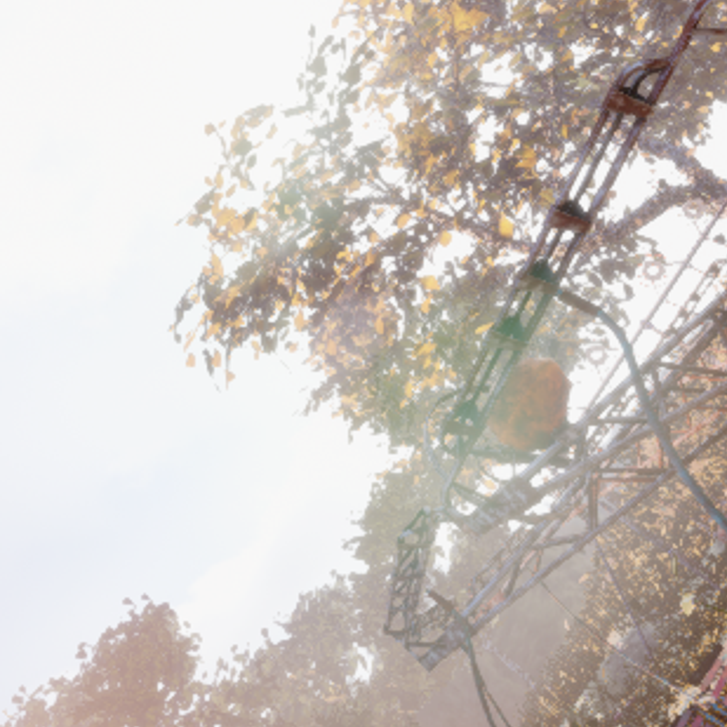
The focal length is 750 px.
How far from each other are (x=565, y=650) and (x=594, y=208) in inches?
1888

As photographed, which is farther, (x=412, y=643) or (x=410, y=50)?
(x=410, y=50)

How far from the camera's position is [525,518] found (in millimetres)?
4452

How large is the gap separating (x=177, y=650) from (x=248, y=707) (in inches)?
266

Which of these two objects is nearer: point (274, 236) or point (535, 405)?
point (535, 405)

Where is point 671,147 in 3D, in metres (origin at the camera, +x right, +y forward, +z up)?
(16.77, 42.62, 12.25)

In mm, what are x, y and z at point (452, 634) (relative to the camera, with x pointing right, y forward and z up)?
(636, 6069, -2015)

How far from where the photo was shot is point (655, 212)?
127ft

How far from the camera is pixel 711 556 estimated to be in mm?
29113

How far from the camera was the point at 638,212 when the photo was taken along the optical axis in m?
38.5

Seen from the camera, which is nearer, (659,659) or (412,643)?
(412,643)

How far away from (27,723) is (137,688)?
23373 mm

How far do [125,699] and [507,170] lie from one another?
4577 cm

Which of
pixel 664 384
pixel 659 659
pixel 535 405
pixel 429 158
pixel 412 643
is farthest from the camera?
pixel 429 158

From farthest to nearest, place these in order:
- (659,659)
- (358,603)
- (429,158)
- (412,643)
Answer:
(358,603)
(429,158)
(659,659)
(412,643)

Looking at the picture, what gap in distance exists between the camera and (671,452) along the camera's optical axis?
2.96 m

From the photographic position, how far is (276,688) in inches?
2313

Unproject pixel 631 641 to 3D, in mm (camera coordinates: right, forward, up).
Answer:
(9741, 30408, -10080)

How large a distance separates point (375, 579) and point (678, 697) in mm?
42435

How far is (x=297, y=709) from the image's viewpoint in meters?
56.6

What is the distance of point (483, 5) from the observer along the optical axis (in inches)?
1821

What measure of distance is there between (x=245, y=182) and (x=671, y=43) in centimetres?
3906

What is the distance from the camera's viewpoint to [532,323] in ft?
11.2
